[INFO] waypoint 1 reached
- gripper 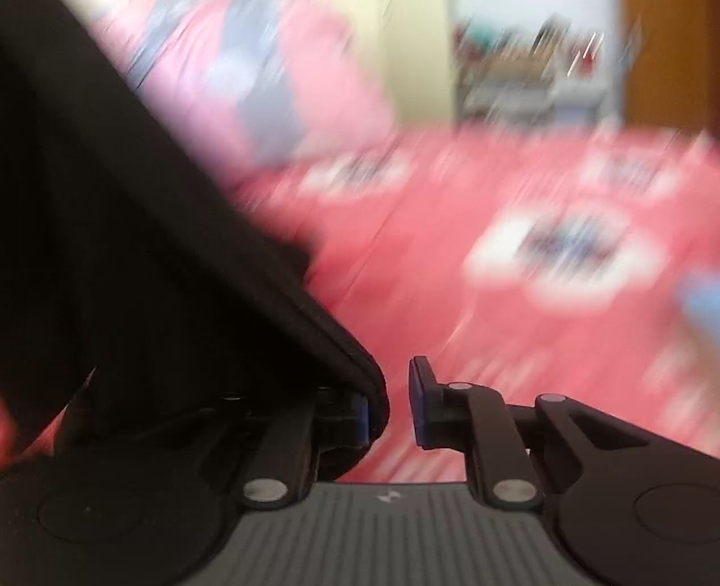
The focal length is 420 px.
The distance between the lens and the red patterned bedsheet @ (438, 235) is 59.8 cm.
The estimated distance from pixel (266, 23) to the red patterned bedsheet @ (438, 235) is 69.4 cm.
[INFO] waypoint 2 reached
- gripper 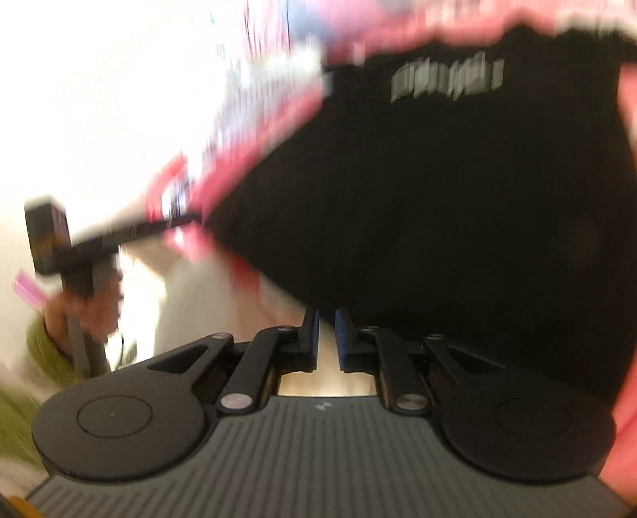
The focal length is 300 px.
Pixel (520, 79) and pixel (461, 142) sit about 13.1 cm from each other.
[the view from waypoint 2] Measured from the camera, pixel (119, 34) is 72.9 cm away.
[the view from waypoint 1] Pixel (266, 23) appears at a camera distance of 84.4 cm.
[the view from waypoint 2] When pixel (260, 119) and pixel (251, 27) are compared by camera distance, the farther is pixel (251, 27).
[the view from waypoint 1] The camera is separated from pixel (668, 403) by 25.0 cm.
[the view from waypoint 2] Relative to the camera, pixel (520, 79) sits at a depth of 22.5 cm.
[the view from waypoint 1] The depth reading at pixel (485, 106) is 201.0 cm.
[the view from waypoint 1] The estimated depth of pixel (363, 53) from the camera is 200.7 cm.
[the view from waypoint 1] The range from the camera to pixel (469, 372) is 33.9 cm.
